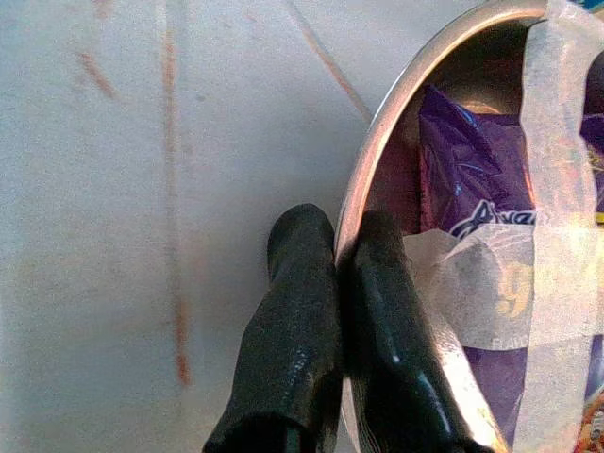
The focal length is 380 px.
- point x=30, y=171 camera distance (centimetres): 7.6
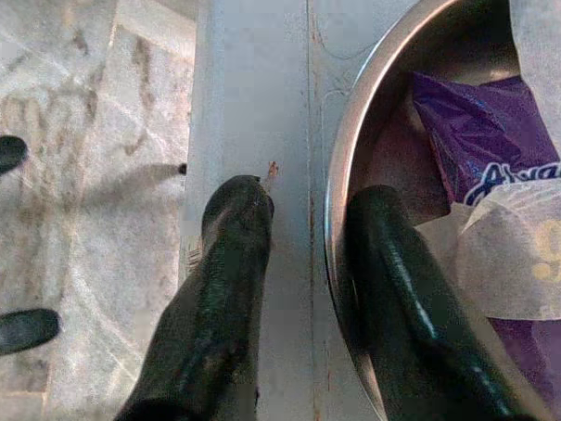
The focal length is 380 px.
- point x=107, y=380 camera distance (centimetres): 69.7
